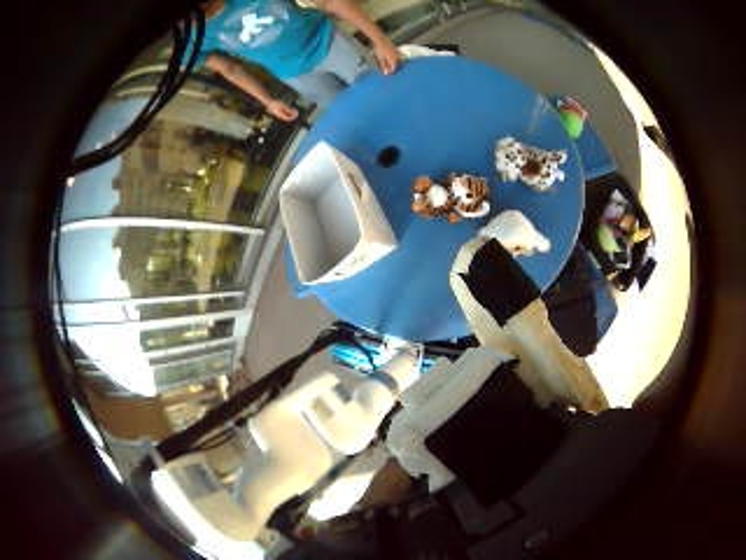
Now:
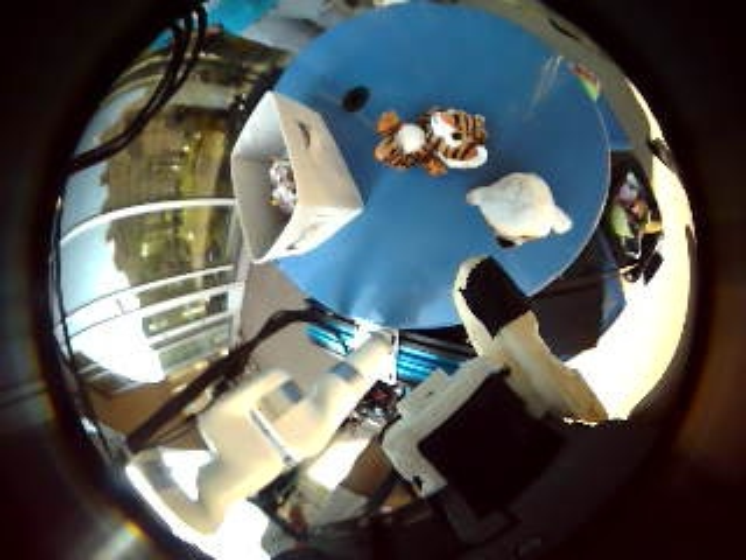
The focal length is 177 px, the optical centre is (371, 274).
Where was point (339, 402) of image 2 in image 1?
[379, 403]
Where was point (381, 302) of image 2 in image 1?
[411, 323]
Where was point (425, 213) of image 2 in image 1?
[446, 249]
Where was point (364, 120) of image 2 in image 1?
[398, 176]
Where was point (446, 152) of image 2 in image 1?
[462, 207]
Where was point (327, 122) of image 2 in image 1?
[365, 174]
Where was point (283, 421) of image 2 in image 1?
[333, 420]
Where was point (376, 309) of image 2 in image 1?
[406, 325]
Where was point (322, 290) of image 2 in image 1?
[356, 312]
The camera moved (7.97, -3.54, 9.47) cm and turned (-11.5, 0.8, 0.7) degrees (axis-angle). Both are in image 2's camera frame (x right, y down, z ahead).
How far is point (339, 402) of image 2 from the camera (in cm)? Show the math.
Same point in image 1: (379, 403)
Lens distortion: too large to triangulate
Estimated depth ≈ 29.7 cm
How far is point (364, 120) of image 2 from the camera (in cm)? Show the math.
Same point in image 1: (398, 176)
Lens distortion: too large to triangulate
Estimated depth ≈ 30.4 cm
